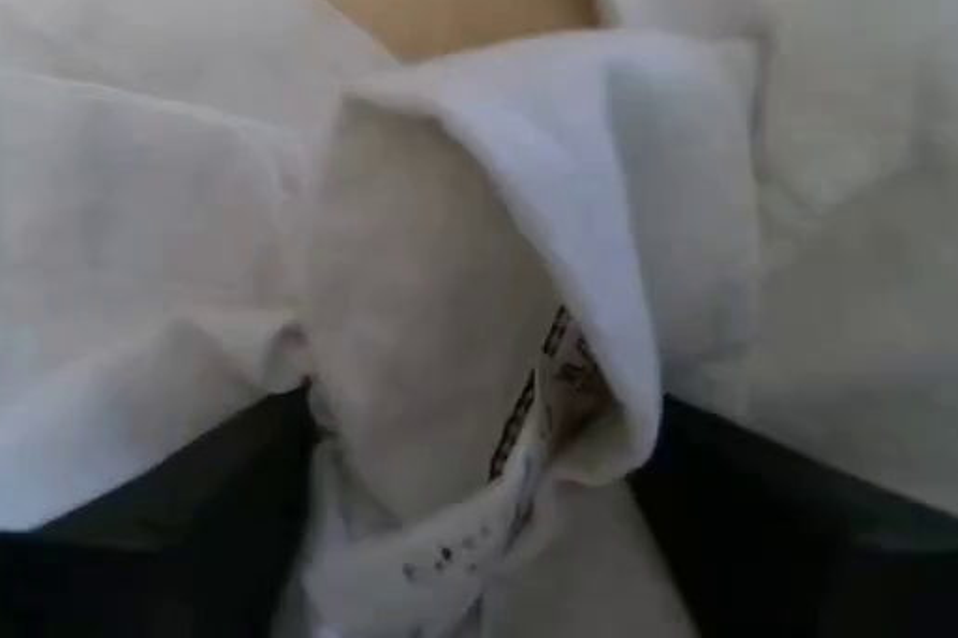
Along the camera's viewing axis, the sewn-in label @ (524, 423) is 8 cm out.
